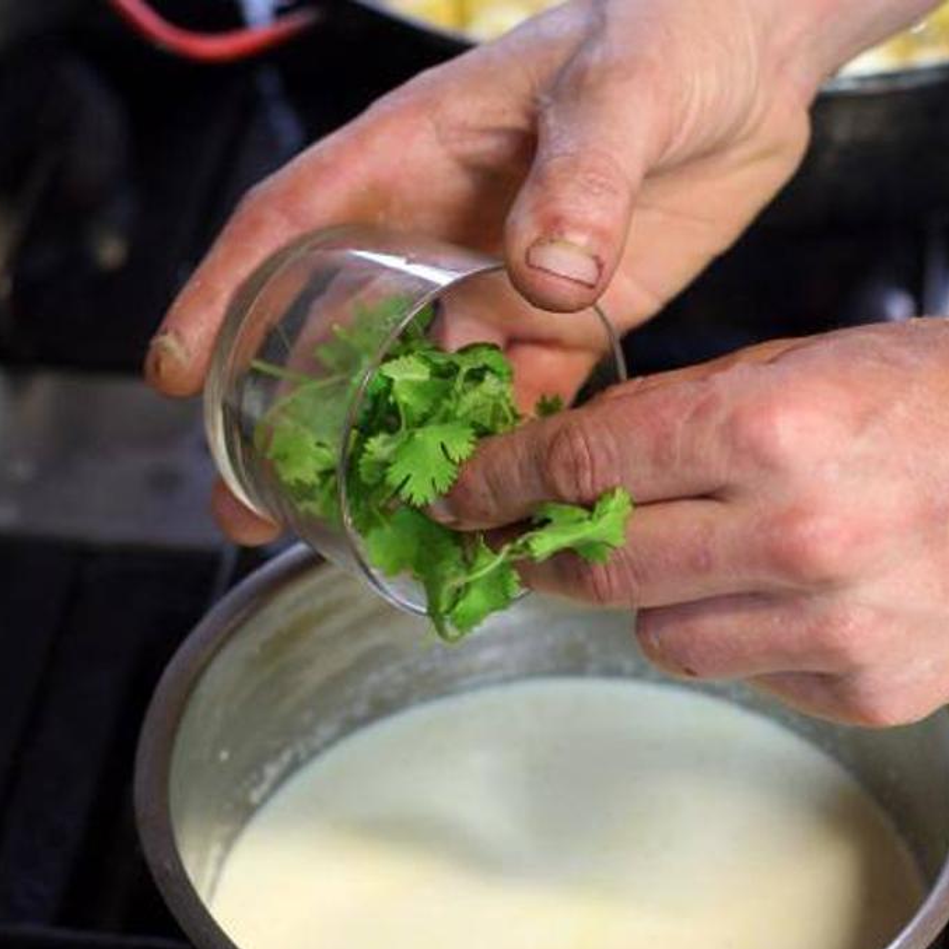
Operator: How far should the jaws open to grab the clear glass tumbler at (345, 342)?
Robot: approx. 8.6 centimeters
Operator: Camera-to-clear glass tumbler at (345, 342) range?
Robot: approx. 77.6 centimeters
